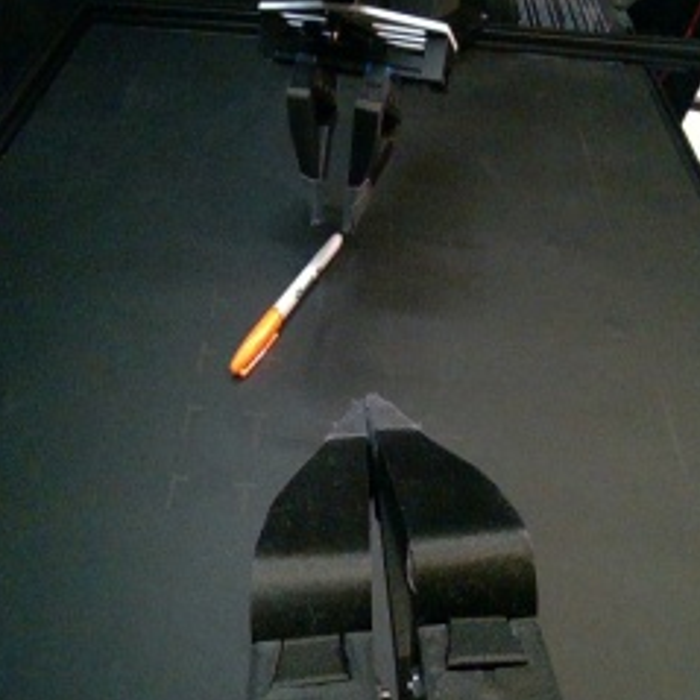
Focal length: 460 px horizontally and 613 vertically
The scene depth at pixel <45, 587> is 281 mm.
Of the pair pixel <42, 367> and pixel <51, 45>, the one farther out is pixel <51, 45>.
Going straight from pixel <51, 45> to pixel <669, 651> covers 739 mm.
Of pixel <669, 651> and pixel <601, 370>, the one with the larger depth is pixel <601, 370>.
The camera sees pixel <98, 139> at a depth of 490 mm.
